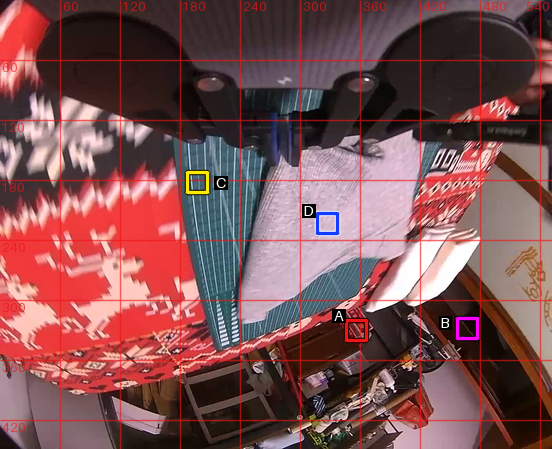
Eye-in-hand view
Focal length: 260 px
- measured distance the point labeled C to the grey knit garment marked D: 12.9 cm
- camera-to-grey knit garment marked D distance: 24.3 cm
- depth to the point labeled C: 16.7 cm
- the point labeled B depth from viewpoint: 219.9 cm
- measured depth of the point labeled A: 178.2 cm
